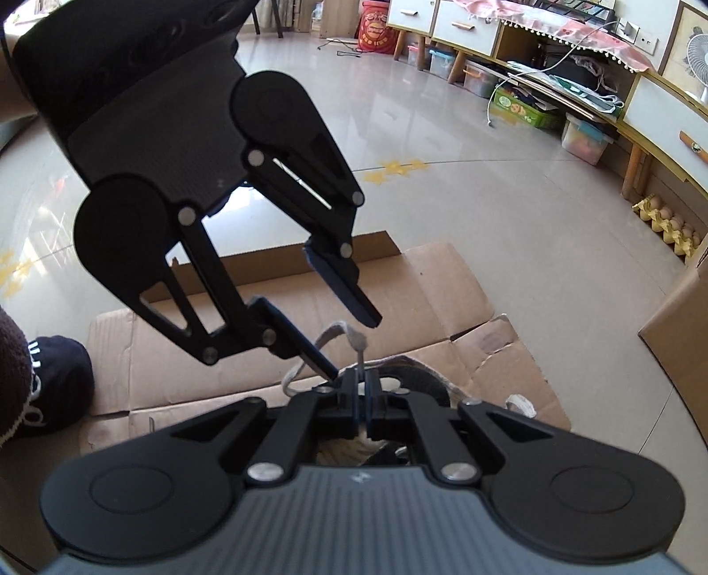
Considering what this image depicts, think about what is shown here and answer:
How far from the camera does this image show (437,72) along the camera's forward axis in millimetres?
1277

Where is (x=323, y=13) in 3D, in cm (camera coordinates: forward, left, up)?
(180.6, 31.4, 214.9)

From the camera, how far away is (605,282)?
1.492 feet

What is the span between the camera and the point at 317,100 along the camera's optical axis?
787 mm

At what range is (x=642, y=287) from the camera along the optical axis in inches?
18.60

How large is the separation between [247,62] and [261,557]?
1673mm

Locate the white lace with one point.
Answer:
(359, 347)

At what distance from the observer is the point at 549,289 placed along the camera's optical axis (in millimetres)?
419

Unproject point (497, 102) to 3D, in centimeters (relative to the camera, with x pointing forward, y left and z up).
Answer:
(107.7, -53.0, 77.6)

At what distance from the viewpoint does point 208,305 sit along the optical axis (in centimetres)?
32.1

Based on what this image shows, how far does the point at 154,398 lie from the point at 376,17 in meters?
2.10

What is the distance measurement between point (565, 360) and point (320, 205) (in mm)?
349

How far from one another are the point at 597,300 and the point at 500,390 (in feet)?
0.91

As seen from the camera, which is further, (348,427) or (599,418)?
(599,418)

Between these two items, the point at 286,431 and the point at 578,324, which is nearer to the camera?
the point at 286,431

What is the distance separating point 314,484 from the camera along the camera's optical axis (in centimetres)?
5.2

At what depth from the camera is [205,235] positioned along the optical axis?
11.9cm
